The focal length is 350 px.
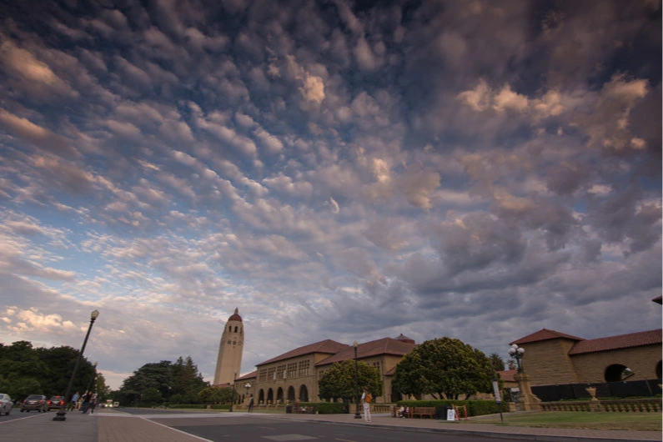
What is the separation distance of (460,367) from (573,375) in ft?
50.1

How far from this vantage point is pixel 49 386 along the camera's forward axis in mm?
75250

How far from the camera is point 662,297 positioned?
29.0m

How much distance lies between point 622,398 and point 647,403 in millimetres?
10968

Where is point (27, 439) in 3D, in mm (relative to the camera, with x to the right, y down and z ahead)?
(-8870, 6355, 10273)

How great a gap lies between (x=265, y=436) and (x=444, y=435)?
7.33 meters

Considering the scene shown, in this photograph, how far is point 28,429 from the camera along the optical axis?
1370 centimetres

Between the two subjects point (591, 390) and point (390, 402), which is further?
point (390, 402)

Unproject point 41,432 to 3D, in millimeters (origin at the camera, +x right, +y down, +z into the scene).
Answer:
(-10341, 7533, 12562)

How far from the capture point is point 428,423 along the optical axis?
825 inches

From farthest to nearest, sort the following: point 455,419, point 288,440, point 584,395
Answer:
point 584,395 → point 455,419 → point 288,440

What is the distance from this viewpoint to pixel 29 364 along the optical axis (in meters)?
71.7

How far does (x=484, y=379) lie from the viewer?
33312mm

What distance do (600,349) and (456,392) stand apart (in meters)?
17.1

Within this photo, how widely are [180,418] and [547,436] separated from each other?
26.2m

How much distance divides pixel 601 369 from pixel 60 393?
99.6m

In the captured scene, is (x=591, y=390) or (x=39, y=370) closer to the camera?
(x=591, y=390)

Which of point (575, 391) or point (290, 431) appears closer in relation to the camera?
point (290, 431)

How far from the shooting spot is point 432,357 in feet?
111

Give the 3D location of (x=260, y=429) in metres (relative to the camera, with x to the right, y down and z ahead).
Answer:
(-3.51, 10.33, 17.44)

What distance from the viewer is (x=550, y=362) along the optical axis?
39594mm

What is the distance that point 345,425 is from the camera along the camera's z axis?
2181 cm

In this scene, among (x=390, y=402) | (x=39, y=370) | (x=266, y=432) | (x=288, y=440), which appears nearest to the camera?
(x=288, y=440)
